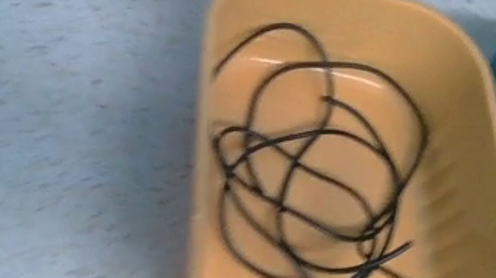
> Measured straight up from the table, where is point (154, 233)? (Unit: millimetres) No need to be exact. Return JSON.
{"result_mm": 0}
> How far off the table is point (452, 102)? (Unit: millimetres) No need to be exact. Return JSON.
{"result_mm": 41}
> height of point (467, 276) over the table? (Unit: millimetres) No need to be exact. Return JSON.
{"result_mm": 32}
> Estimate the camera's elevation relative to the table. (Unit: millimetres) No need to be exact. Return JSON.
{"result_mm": 293}
